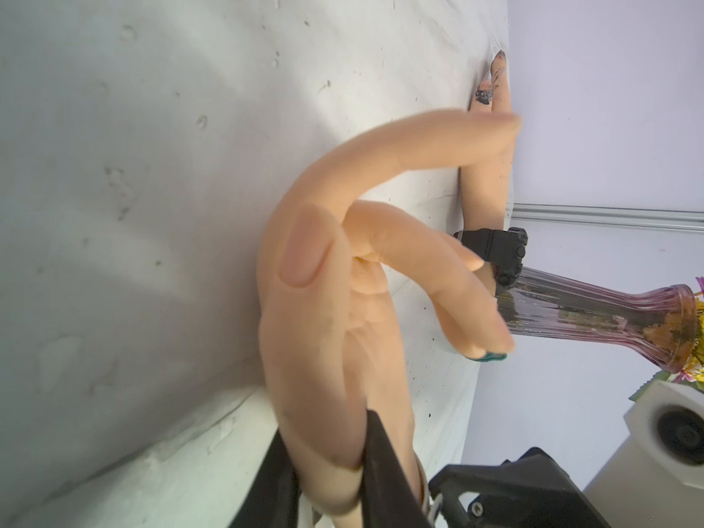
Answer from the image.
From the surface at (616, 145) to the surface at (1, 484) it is 76.2 cm.
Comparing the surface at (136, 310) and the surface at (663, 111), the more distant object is the surface at (663, 111).
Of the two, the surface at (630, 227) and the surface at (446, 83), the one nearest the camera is the surface at (446, 83).
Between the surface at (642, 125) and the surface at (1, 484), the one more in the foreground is the surface at (1, 484).
